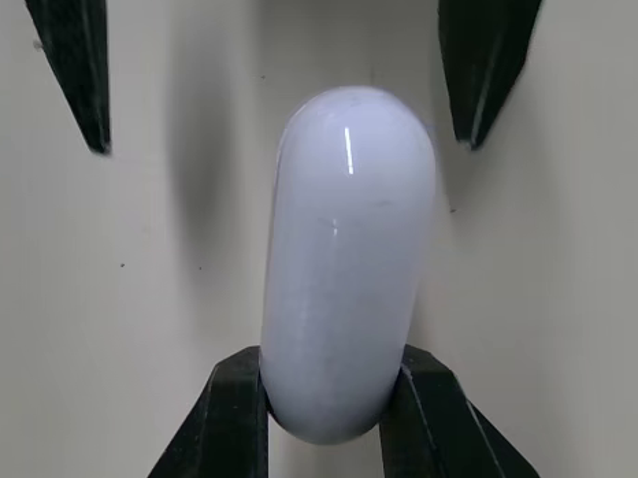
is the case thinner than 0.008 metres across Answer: no
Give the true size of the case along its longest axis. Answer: 0.050 metres
